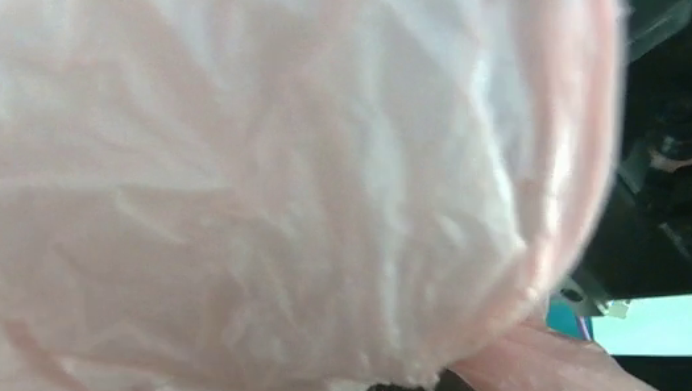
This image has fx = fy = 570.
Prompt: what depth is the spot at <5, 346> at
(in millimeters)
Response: The depth is 123 millimeters.

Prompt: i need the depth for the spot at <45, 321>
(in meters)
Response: That's 0.123 meters.

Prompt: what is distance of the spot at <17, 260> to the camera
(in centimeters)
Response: Roughly 12.5 centimeters.

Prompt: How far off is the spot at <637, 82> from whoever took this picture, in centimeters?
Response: It's 10.3 centimeters away.

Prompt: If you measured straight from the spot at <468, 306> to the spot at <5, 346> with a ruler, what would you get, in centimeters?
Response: Just about 9.7 centimeters.

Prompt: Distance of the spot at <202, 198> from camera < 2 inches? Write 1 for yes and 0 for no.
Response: 0

